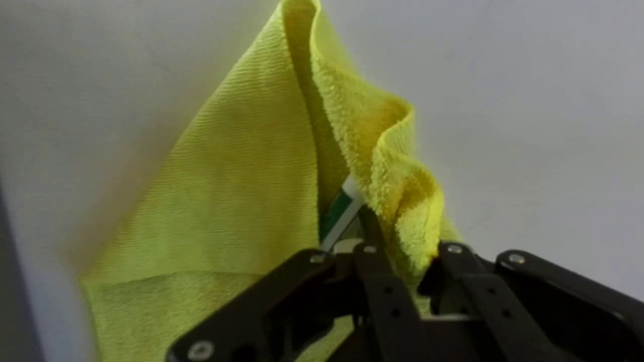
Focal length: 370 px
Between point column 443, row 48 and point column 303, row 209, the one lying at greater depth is point column 303, row 209.
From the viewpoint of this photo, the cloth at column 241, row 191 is 21.8 cm away.
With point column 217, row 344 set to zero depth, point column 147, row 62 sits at 13.6 cm.
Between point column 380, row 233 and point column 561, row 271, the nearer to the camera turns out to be point column 561, row 271.
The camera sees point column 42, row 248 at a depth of 28.5 cm.
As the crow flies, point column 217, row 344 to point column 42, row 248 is 27.9 cm.
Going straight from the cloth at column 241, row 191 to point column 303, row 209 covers 3.8 cm.
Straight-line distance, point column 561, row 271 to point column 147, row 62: 23.0 cm.
